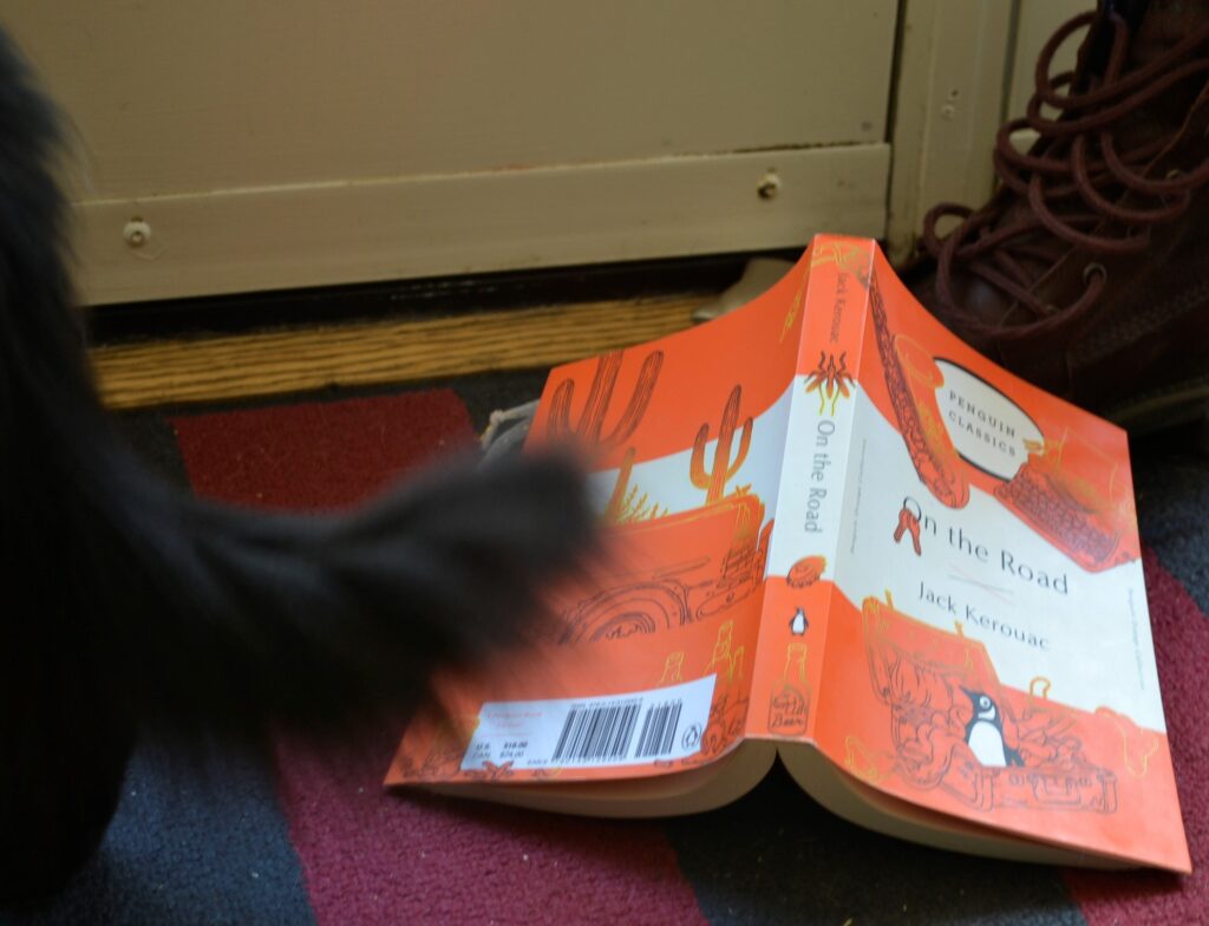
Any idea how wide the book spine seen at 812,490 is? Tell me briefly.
Maybe 2.1cm.
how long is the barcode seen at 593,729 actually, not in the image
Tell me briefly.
Probably 7.7cm.
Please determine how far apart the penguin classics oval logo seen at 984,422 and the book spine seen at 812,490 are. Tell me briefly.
Around 11.8cm.
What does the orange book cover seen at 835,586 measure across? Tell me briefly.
About 23.2cm.
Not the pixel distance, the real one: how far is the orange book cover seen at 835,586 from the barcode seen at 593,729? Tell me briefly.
Around 9.0cm.
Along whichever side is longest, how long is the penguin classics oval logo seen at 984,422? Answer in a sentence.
That's around 5.0cm.
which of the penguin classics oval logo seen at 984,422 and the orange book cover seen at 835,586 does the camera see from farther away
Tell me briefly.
The penguin classics oval logo, by depth.
